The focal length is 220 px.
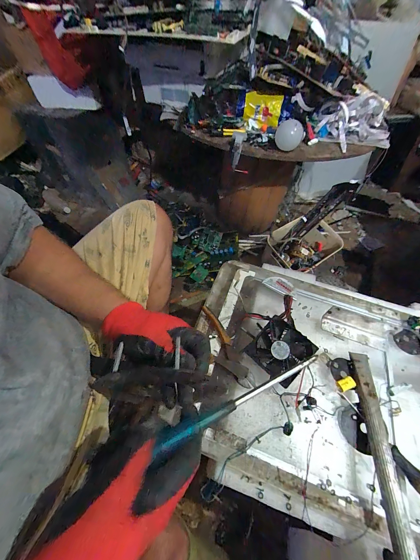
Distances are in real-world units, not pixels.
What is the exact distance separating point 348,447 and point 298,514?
0.123m

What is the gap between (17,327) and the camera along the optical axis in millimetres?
239

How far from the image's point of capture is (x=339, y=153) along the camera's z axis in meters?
0.581

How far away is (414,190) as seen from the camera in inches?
55.24

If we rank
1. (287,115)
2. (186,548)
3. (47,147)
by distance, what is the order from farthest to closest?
(47,147)
(287,115)
(186,548)

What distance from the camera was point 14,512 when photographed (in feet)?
0.618

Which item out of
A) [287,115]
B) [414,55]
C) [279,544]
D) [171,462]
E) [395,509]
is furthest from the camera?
[414,55]

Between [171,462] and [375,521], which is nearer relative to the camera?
[171,462]

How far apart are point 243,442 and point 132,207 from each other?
47.7 cm

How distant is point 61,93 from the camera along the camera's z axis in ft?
2.844

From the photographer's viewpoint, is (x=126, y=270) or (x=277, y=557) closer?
(x=126, y=270)

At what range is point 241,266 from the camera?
0.562 metres

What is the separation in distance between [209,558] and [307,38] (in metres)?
1.387

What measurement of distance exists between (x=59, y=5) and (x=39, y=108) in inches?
16.49

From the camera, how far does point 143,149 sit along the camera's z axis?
127.6 centimetres

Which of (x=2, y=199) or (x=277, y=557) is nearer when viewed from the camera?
(x=2, y=199)

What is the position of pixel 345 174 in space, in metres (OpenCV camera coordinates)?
(0.800, -0.621, 1.298)

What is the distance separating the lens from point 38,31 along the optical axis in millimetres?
666

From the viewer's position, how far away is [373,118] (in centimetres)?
63.0

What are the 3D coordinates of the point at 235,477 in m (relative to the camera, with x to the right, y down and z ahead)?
(0.039, 0.307, 0.343)

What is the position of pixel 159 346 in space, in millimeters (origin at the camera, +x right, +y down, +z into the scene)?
(-62, 83, 274)

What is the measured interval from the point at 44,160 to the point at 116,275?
1.045 metres

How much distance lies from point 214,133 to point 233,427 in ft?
2.239
